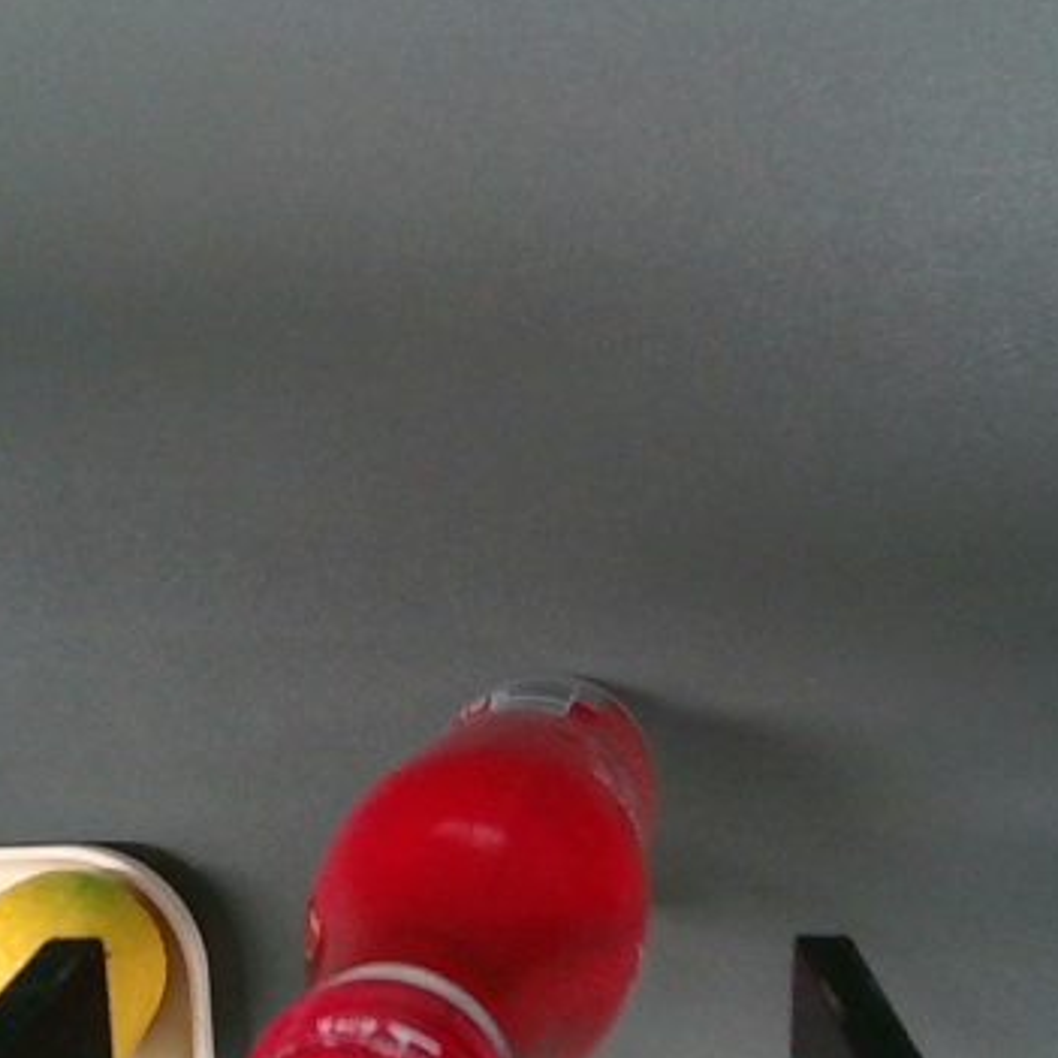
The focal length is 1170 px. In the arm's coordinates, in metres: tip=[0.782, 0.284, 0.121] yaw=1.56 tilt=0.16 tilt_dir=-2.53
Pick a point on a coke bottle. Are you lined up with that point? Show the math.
Coke bottle: at (483, 893)
Where the gripper would land: (438, 958)
Error right in the picture ~ 0.007 m
Error up in the picture ~ 0.010 m
Picture right, in the arm's axes = (cos(yaw), sin(yaw)) = (cos(1.56), sin(1.56)) = (0.011, 1.000)
Picture up, in the arm's axes = (-sin(yaw), cos(yaw)) = (-1.000, 0.011)
Move = error right * picture right + error up * picture up = 0.007 * (0.011, 1.000) + 0.010 * (-1.000, 0.011) = (-0.010, 0.007) m
Target = tip + move = (0.782, 0.284) + (-0.010, 0.007) = (0.772, 0.291) m
Distance to move = sqrt((-0.010)**2 + 0.007**2) = 0.012 m
Lined up (within 0.02 m)? 0.012 < 0.02, so yes
